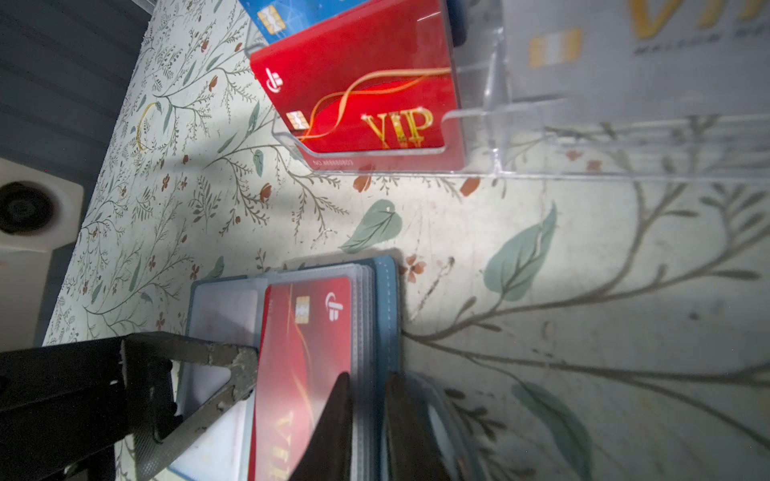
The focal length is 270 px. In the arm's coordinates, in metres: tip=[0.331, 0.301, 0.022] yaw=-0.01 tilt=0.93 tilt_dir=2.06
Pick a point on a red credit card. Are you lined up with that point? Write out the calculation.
Red credit card: pixel (306, 326)
Spot straight below the gripper: (370, 388)
Offset right in the picture ≈ -0.030 m
Offset up in the picture ≈ 0.020 m
Picture right, in the arm's axes = (cos(yaw), sin(yaw)) = (cos(-0.01), sin(-0.01)) = (1.000, -0.010)
Picture up, in the arm's axes = (-sin(yaw), cos(yaw)) = (0.010, 1.000)
Move = offset right × picture right + offset up × picture up = -0.030 × (1.000, -0.010) + 0.020 × (0.010, 1.000) = (-0.030, 0.020) m
Goal = tip + move = (0.331, 0.301) + (-0.030, 0.020) = (0.301, 0.321) m
Length of the move = √((-0.030)² + 0.020²) = 0.036 m
Lined up (within 0.02 m)? 0.036 ≥ 0.02, so no
